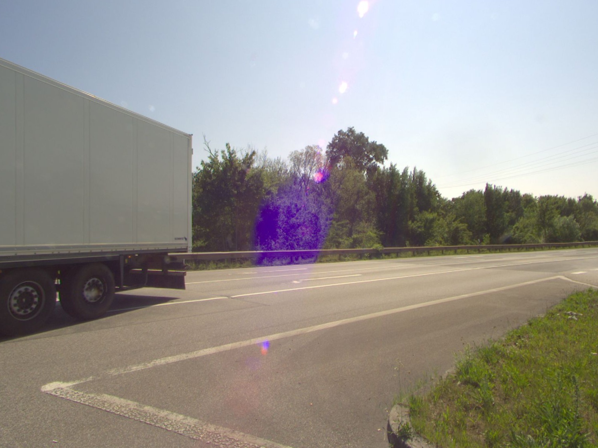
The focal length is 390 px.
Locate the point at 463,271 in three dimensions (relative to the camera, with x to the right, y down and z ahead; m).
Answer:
(7.53, 2.08, 18.23)

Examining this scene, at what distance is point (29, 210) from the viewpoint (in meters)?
6.08

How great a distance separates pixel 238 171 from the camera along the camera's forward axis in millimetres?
23897

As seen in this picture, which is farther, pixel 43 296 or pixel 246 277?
pixel 246 277

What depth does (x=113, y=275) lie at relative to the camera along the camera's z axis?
770 centimetres

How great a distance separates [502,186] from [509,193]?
11.0 meters

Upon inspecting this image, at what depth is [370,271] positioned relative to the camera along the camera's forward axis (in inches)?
693

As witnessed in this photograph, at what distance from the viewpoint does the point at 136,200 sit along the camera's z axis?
324 inches

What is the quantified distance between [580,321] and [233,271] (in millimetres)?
13338

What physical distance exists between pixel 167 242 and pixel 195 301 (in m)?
1.50

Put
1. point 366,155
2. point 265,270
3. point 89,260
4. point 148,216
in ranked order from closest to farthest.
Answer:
point 89,260 < point 148,216 < point 265,270 < point 366,155

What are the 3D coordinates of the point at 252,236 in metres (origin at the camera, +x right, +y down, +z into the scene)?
(-2.97, 0.76, 25.54)

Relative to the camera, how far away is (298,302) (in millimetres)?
9046

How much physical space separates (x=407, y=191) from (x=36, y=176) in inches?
1988

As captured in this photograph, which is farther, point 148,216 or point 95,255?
point 148,216

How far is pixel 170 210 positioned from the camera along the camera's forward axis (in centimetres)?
926

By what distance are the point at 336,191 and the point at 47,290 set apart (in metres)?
46.9

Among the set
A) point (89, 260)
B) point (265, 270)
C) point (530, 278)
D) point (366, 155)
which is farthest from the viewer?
point (366, 155)

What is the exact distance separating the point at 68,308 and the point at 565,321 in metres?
9.45

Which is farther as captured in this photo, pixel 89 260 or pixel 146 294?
pixel 146 294

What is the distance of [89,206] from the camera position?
711 cm

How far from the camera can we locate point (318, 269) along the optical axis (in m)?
18.5

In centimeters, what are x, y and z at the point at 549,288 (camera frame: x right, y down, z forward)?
(742, 185, 1184)
